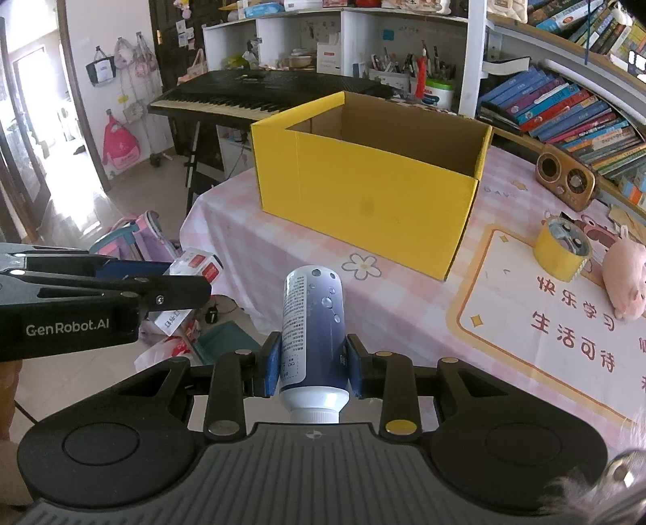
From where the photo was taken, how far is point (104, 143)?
5.908ft

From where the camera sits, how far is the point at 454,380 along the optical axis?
0.240 feet

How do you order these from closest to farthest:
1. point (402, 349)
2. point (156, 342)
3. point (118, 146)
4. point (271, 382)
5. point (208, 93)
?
point (271, 382) → point (402, 349) → point (208, 93) → point (156, 342) → point (118, 146)

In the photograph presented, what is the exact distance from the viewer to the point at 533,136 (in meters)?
0.549

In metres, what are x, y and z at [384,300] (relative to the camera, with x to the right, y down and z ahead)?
(0.068, 0.029, 0.271)

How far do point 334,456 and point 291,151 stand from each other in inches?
11.22

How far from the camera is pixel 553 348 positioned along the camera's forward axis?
21.7 cm

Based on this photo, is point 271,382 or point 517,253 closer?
point 271,382

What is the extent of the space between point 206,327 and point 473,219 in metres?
1.007

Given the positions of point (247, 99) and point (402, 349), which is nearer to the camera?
point (402, 349)

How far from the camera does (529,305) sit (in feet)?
0.841

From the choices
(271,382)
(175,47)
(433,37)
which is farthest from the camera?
(175,47)

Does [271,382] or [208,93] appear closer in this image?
[271,382]

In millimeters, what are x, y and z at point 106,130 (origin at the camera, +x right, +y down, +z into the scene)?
(-1579, -1065, 1755)

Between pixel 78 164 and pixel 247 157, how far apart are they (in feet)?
7.295

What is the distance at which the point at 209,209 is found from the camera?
402 millimetres

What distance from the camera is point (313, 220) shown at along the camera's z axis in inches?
13.10

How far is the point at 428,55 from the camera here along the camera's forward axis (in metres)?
0.716

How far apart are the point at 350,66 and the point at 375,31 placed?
196 millimetres

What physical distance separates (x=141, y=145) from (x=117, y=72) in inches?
27.01

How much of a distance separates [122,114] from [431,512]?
8.617 feet

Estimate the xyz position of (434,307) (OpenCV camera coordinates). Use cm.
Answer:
(11.4, 3.6, 26.4)

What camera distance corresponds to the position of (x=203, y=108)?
0.783 metres
